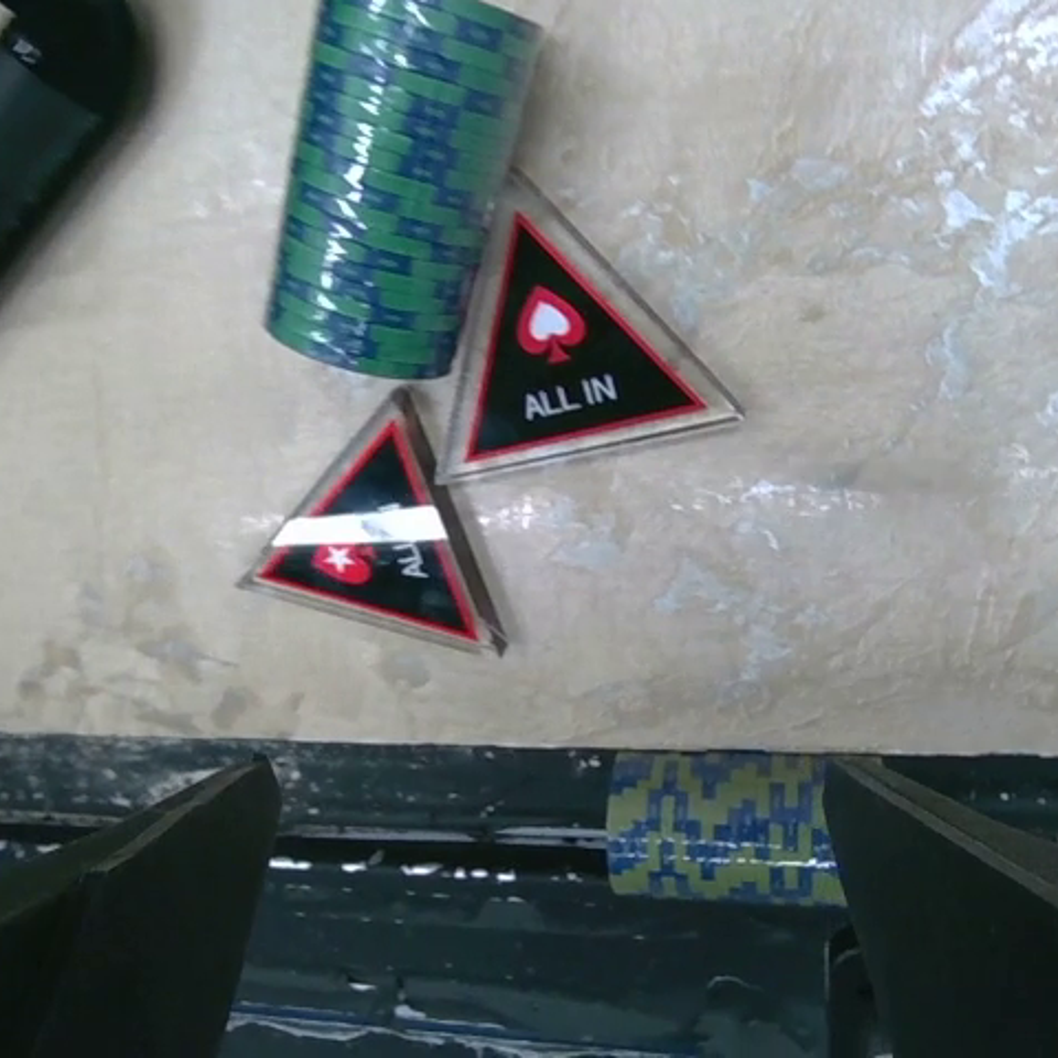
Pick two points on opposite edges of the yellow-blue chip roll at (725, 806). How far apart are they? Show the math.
True size ≈ 3.5 cm
Edge pixels: (722, 900), (727, 754)
Size in the image = √((727 - 722)² + (900 - 754)²) = 146 px
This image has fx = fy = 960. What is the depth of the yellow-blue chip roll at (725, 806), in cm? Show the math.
Distance from the camera = focal length · true size / size in the image = 960 · 3.5 / 146 = 23.0 cm
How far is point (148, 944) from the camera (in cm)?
9.8
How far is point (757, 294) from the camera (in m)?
0.199
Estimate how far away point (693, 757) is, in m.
0.244
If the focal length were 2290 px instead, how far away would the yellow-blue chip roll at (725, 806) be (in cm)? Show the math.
Distance from the camera = focal length · true size / size in the image = 2290 · 3.5 / 146 = 54.9 cm
